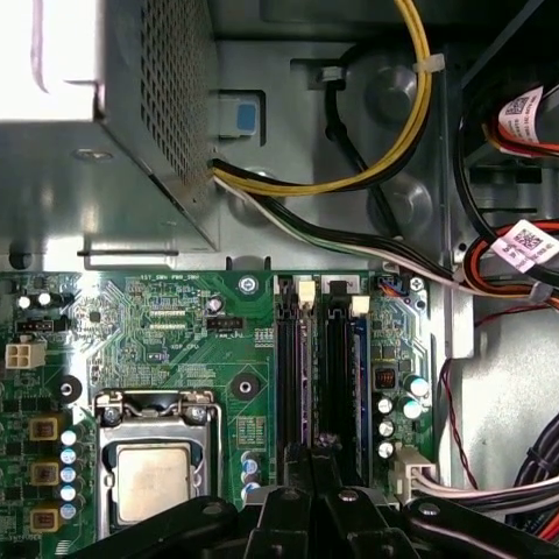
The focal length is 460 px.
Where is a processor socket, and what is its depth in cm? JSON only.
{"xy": [155, 478], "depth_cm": 18.8}
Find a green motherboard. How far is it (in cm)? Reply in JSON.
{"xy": [177, 319], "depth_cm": 19.7}
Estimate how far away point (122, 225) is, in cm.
13.6
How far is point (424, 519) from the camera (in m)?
0.097
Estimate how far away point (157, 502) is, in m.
0.188
